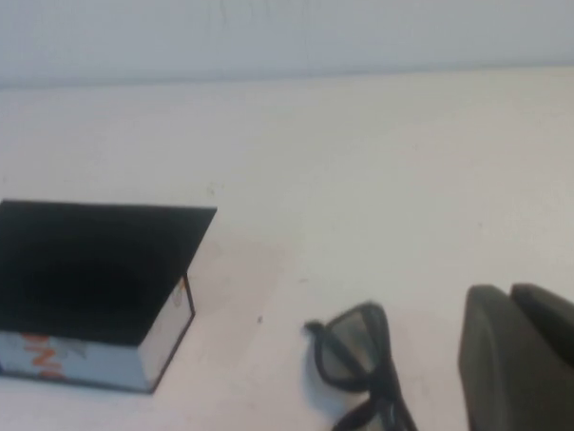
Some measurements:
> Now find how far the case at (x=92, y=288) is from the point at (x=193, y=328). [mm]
65
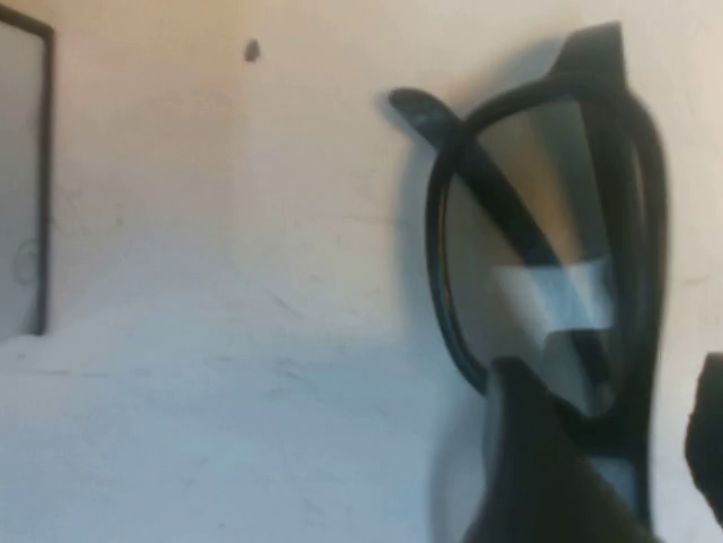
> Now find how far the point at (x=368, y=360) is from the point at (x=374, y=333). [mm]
7
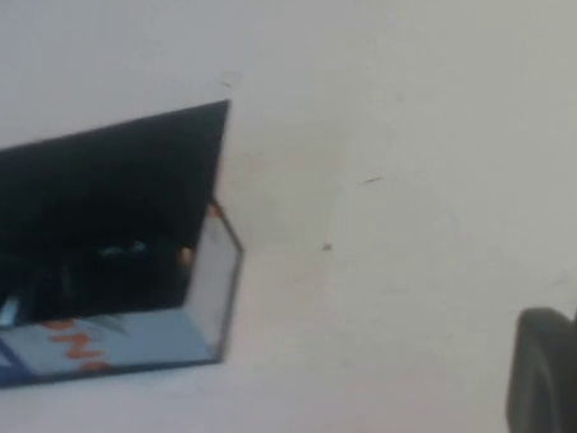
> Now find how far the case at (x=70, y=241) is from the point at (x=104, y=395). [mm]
74
